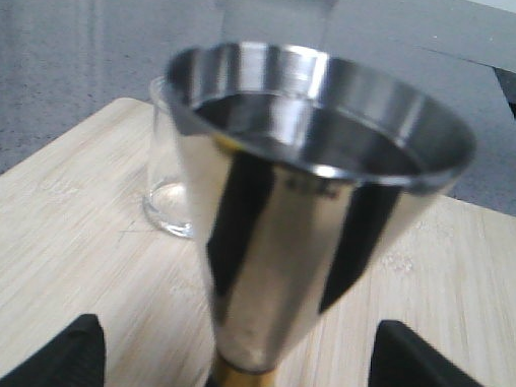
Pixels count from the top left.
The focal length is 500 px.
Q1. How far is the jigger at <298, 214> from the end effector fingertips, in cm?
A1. 5.7 centimeters

